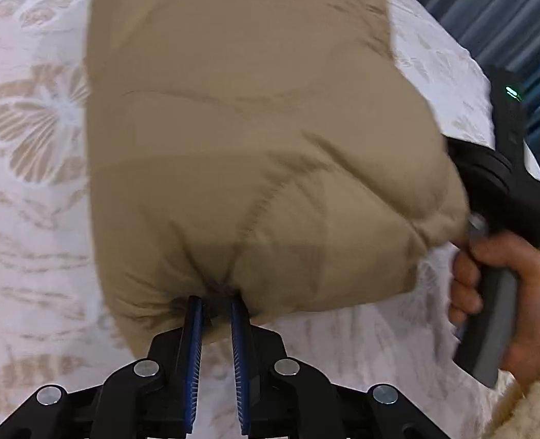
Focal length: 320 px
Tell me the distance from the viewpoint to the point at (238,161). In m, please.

0.099 m

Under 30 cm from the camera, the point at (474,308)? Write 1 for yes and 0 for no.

1

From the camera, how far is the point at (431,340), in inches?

9.0 in

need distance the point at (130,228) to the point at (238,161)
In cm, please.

4.3 cm

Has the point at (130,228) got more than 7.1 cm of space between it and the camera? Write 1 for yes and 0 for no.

1

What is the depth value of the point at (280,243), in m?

0.102 m

